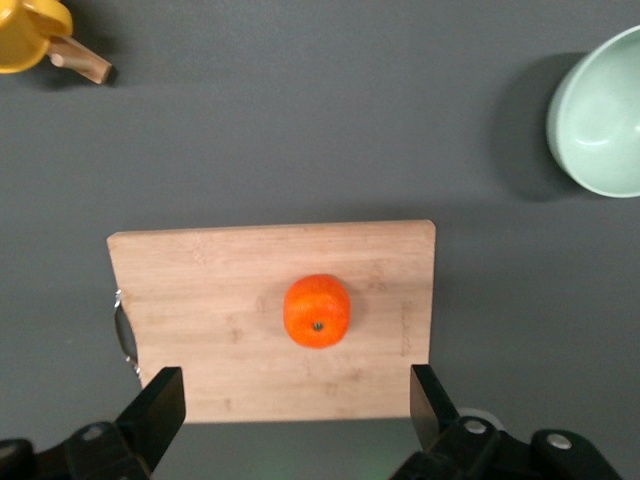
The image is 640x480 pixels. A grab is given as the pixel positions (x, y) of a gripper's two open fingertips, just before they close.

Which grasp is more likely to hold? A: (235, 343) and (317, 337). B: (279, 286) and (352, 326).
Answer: B

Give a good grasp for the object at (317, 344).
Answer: [[274, 307], [359, 310]]

